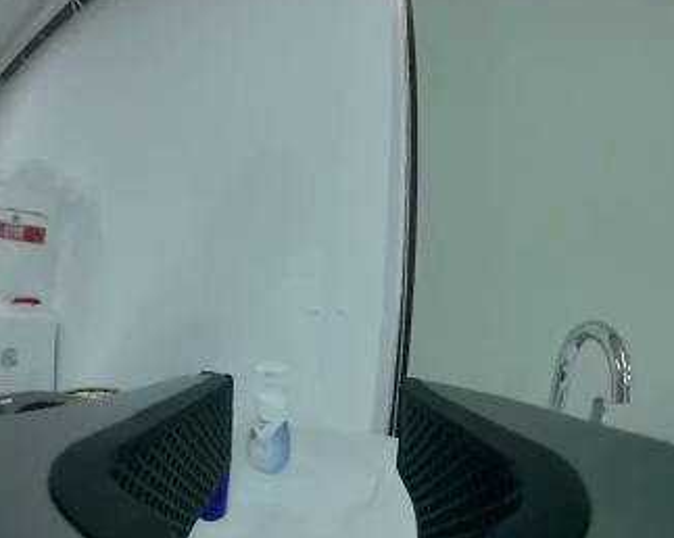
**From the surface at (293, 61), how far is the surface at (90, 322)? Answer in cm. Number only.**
91.4

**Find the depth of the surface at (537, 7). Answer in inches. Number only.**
22.6

